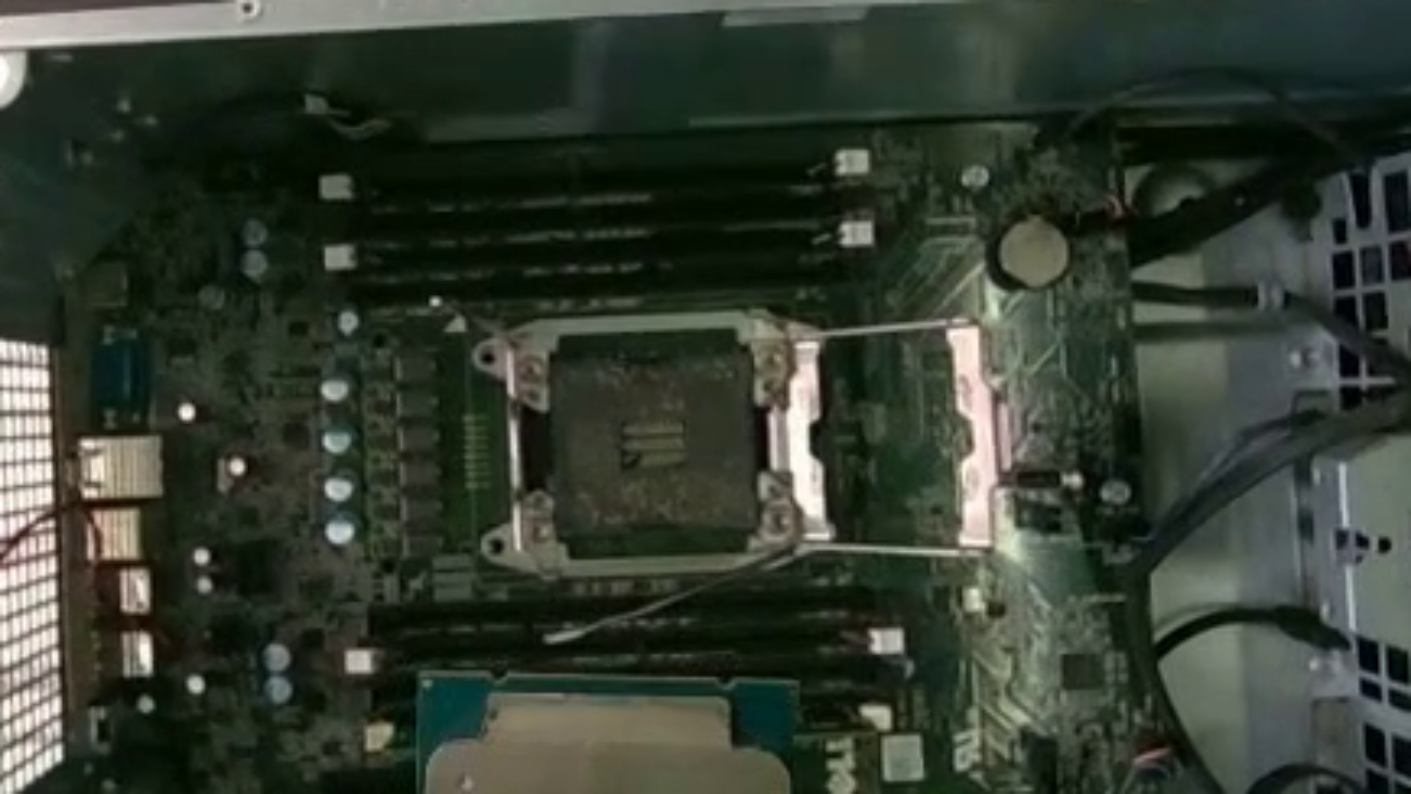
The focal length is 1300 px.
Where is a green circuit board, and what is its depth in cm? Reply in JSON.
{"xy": [450, 392], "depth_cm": 38.1}
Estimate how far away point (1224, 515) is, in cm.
38.8
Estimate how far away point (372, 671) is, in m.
0.363
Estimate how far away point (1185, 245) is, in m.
0.389
